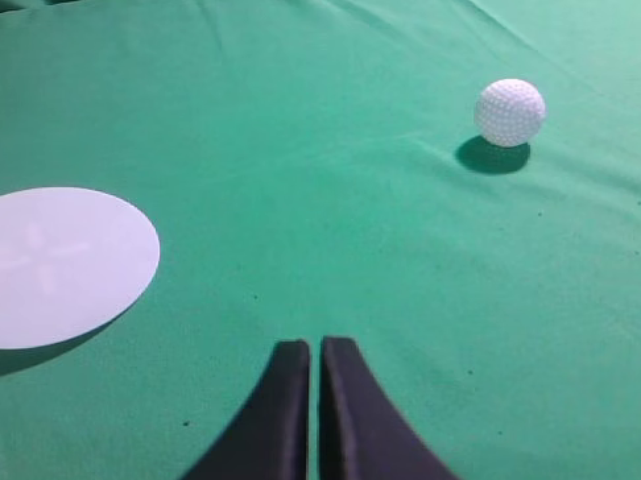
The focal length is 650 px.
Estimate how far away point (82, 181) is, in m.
0.401
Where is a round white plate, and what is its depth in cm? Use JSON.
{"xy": [34, 267], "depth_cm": 33.1}
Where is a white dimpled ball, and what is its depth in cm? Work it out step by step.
Location: (509, 107)
Opposite edges: (475, 113), (545, 113)
Size in the image = 545 − 475 = 70 px
Real size ≈ 3.8 cm
Distance = focal length × real size ÷ size in the image = 650 × 3.8 ÷ 70 = 35.3 cm
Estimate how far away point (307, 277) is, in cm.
32.1
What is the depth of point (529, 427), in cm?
24.9
